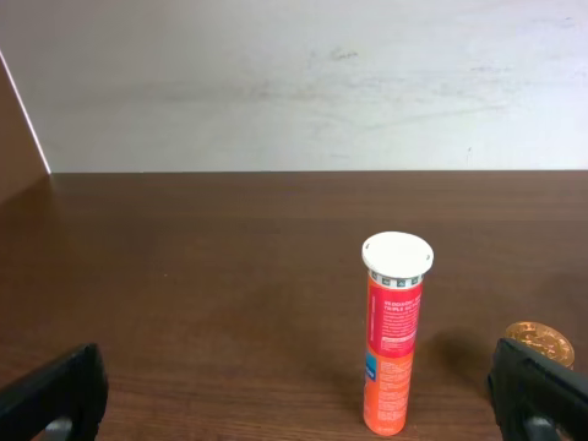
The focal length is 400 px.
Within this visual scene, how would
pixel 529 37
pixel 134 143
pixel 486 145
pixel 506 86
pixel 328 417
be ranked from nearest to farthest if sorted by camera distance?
1. pixel 328 417
2. pixel 529 37
3. pixel 506 86
4. pixel 486 145
5. pixel 134 143

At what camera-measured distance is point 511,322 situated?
32.7 centimetres

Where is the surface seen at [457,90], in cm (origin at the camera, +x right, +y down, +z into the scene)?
(22.5, -18.0, 54.1)

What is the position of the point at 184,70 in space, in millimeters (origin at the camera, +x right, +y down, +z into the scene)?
(-162, -221, 589)

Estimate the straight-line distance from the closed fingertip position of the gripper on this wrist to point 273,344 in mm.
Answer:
244

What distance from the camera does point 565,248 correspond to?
411mm

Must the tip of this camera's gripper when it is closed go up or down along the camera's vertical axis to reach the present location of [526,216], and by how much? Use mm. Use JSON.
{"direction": "up", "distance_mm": 39}

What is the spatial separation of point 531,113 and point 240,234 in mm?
430

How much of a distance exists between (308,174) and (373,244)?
0.437 m

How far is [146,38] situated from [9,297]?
0.387 meters

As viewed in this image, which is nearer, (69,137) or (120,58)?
(120,58)

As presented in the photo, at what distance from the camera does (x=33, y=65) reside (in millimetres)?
623

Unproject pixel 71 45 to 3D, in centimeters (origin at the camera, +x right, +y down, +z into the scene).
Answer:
(-33.4, -26.2, 59.9)

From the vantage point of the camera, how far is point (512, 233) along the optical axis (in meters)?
0.441

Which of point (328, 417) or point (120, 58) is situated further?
point (120, 58)

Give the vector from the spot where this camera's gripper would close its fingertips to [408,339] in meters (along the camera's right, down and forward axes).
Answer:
(0.057, 0.027, 0.104)

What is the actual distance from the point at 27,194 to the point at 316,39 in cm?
51.5

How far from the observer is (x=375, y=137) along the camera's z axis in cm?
59.4

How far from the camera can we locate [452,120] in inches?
22.17

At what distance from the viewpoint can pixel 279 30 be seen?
54.1 centimetres

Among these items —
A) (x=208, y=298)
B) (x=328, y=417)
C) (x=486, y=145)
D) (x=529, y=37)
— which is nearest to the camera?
(x=328, y=417)

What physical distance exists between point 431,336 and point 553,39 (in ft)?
1.398

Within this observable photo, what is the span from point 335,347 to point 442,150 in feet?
1.267

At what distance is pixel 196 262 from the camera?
1.443ft

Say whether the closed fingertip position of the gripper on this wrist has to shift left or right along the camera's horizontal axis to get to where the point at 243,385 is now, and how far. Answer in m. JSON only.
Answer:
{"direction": "left", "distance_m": 0.039}

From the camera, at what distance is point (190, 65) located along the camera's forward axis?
58.3 centimetres

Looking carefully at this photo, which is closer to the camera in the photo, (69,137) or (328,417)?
(328,417)
